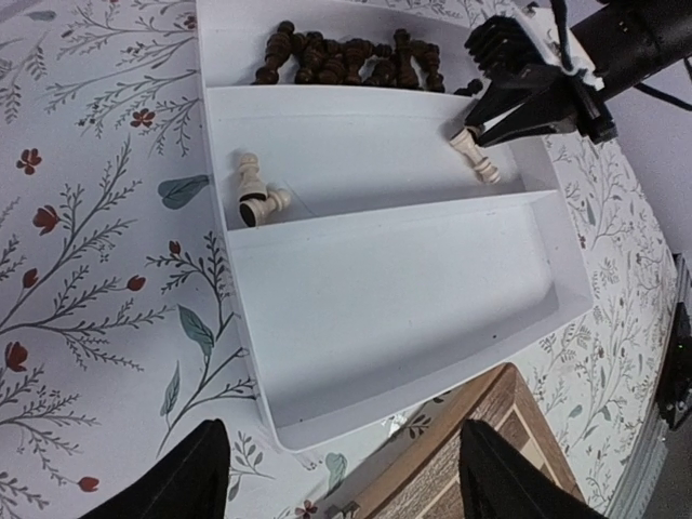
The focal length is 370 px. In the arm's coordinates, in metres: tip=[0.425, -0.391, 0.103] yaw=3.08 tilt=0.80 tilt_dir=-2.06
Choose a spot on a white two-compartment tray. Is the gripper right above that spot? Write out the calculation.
White two-compartment tray: pixel (404, 275)
Where the gripper would land: (271, 399)
Offset right in the image ≈ 0.082 m
Offset up in the image ≈ 0.072 m
Image right, in the arm's axes = (cos(yaw), sin(yaw)) = (cos(3.08), sin(3.08)) = (-0.998, 0.062)
Image up, in the arm's axes = (-sin(yaw), cos(yaw)) = (-0.062, -0.998)
Move = offset right * image right + offset up * image up = 0.082 * (-0.998, 0.062) + 0.072 * (-0.062, -0.998) = (-0.086, -0.067) m
Target = tip + move = (0.425, -0.391) + (-0.086, -0.067) = (0.339, -0.458) m
Distance to move = sqrt((-0.086)^2 + (-0.067)^2) = 0.109 m
Lined up (within 0.02 m)? 0.109 >= 0.02, so no
